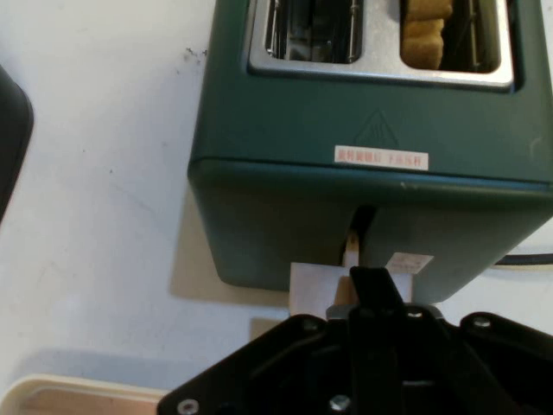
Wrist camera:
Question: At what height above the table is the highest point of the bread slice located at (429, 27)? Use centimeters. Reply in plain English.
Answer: It reaches 15.7 cm.

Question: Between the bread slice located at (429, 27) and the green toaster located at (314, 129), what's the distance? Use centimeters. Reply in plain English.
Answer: That's roughly 5.7 cm.

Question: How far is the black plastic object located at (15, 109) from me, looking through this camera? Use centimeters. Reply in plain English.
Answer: The camera is 32.7 cm from the black plastic object located at (15, 109).

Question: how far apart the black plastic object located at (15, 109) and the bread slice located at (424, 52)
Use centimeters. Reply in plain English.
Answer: I'd say 25.5 cm.

